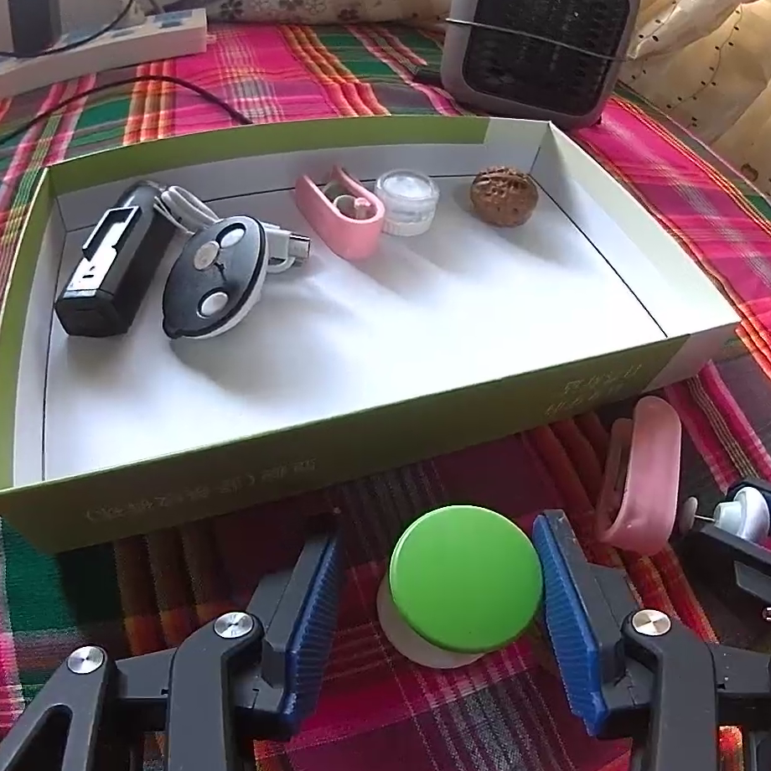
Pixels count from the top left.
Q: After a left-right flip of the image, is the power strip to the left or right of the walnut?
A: right
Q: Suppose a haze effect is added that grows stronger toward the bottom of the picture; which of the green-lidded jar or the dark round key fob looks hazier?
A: the green-lidded jar
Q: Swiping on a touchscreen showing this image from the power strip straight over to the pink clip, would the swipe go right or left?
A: right
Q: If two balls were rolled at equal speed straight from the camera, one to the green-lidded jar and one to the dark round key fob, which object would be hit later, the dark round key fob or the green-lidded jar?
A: the dark round key fob
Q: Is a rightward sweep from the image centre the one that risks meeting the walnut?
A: yes
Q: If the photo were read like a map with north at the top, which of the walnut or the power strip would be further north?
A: the power strip
